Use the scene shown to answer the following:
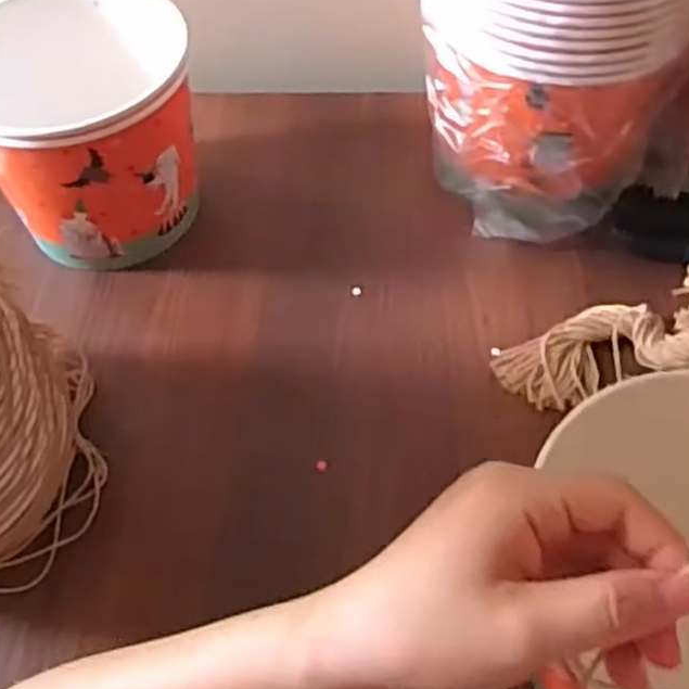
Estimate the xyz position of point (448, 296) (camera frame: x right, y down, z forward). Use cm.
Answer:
(7.1, -3.3, 55.8)

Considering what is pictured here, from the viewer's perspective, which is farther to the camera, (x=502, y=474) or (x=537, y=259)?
(x=537, y=259)

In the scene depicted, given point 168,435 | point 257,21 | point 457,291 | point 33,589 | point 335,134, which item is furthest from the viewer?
point 257,21

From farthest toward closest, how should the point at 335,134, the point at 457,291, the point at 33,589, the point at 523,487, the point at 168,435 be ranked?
the point at 335,134 > the point at 457,291 > the point at 168,435 > the point at 33,589 > the point at 523,487

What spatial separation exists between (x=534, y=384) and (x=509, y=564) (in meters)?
0.276

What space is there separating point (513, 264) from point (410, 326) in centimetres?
9.3

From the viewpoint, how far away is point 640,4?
43.8 cm

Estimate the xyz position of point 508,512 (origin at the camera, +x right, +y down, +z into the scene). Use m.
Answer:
(0.048, 0.050, 0.246)

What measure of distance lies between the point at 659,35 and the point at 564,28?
2.29 inches

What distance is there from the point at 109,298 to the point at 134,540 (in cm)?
18.6

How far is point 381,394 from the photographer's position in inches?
20.24

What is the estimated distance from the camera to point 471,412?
1.668 ft

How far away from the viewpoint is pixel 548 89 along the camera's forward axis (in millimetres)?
485

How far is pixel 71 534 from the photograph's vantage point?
0.466m

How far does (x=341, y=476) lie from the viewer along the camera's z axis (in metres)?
0.487

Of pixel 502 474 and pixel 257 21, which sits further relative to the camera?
pixel 257 21

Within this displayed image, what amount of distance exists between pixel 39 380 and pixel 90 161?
142 millimetres

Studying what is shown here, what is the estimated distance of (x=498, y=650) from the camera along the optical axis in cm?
23.8

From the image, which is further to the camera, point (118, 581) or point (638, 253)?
point (638, 253)

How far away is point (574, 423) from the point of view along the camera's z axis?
0.346m

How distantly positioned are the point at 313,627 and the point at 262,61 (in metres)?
0.671

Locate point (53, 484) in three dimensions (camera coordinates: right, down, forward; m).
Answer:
(-0.170, 0.082, 0.470)

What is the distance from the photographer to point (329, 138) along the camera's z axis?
2.217 feet
